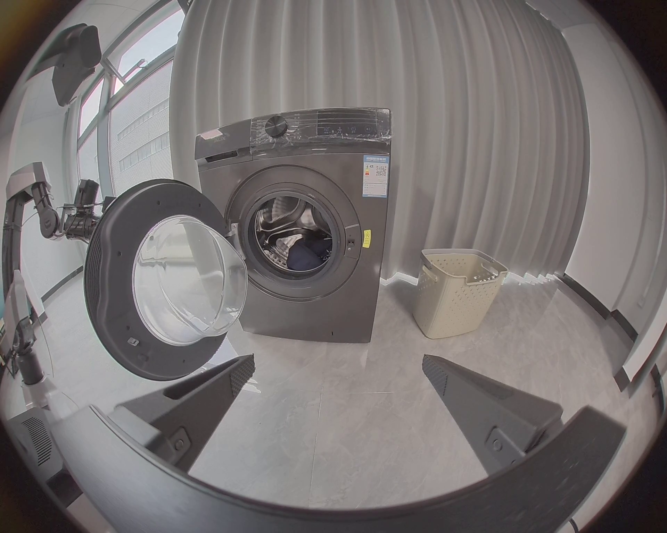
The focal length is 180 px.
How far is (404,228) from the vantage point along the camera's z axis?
3.462 feet

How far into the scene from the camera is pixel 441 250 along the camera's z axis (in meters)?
0.795

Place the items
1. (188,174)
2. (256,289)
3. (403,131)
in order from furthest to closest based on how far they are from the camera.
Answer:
(188,174)
(403,131)
(256,289)

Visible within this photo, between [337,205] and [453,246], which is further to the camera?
[453,246]

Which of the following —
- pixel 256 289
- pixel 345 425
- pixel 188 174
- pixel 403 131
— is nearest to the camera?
pixel 345 425

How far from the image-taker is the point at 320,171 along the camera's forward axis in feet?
1.441

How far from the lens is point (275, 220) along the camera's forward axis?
29.60 inches

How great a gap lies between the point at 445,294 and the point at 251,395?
0.800m

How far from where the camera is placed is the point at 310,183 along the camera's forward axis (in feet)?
1.515

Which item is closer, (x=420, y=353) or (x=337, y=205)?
(x=337, y=205)

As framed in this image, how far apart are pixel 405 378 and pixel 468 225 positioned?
100.9 cm

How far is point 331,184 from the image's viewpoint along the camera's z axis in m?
0.458

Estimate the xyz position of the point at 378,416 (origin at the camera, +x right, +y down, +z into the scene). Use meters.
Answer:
(0.143, 0.482, 0.465)

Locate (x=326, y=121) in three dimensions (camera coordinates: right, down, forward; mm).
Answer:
(-20, -361, 376)

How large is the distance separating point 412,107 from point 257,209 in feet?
3.057

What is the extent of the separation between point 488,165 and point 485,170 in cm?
4.0

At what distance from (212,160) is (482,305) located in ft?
3.801

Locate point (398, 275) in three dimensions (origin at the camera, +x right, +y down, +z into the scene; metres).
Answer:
(0.448, 0.060, 1.214)

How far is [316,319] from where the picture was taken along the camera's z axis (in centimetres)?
68.1

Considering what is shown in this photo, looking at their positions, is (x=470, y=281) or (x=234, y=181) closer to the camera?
(x=234, y=181)

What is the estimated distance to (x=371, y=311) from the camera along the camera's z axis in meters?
0.640

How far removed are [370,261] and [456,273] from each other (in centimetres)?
61.4

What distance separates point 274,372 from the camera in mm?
614
